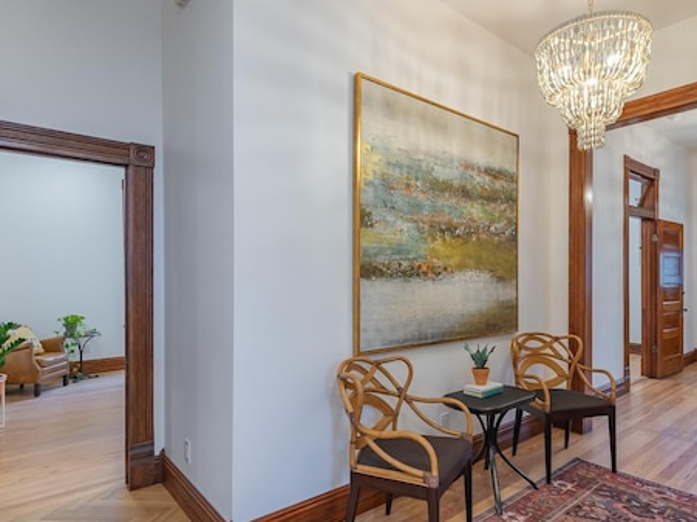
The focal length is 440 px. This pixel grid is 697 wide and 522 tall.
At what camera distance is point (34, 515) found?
8.72ft

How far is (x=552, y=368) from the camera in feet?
10.9

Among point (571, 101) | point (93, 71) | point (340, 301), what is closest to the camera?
point (571, 101)

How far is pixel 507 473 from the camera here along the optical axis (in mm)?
2854

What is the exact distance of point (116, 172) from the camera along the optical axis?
684 centimetres

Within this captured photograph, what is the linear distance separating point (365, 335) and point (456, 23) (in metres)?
2.33

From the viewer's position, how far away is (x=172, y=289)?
2955 millimetres

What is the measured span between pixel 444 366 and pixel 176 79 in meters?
2.55

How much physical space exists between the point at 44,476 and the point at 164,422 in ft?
3.02

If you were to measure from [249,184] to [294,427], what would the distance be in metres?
1.25

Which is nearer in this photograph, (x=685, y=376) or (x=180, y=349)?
(x=180, y=349)

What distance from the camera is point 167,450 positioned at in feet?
9.83

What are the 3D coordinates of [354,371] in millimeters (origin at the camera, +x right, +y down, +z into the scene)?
(46, 633, 2495)

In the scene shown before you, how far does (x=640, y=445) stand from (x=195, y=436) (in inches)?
128

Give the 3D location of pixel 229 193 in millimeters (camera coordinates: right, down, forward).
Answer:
(-557, -319, 2179)

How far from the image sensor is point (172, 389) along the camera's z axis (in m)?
2.95

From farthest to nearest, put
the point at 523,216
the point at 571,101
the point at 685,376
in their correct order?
the point at 685,376 > the point at 523,216 > the point at 571,101

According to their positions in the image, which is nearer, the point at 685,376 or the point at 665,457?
the point at 665,457

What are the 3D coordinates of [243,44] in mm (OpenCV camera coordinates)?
(-486, -1030, 2177)

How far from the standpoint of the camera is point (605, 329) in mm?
4290

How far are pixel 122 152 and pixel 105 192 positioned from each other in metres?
4.40

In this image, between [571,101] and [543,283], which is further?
[543,283]

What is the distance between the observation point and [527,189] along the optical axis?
3.60m
